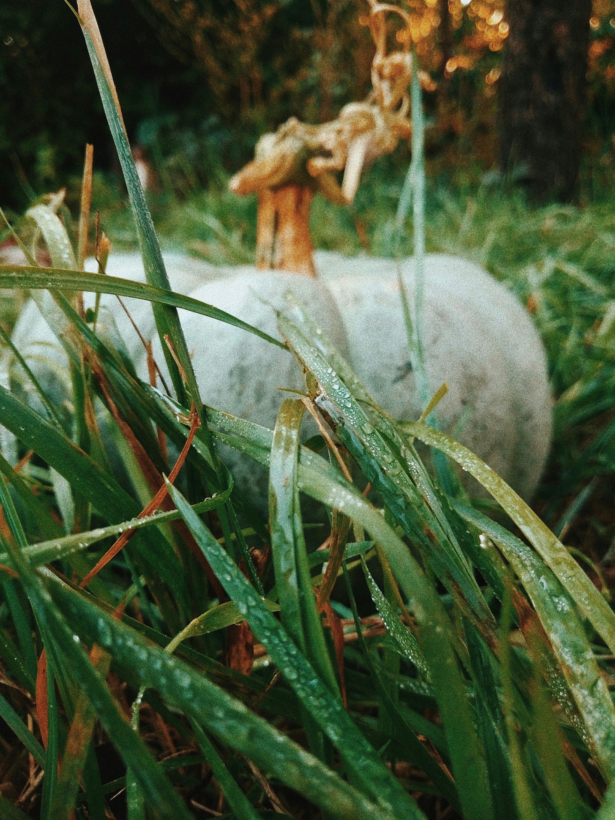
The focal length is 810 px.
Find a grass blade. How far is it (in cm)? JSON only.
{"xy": [293, 544], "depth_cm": 21.6}
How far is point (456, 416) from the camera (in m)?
0.42
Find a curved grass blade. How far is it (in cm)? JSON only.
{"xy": [387, 469], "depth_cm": 24.3}
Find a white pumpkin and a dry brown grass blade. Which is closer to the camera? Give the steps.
White pumpkin: at (362, 334), depth ≈ 44.3 cm
Dry brown grass blade: at (152, 502), depth ≈ 25.2 cm
Comparison: 25.2 < 44.3
Closer: dry brown grass blade
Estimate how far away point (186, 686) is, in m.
0.18
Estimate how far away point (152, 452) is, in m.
0.29
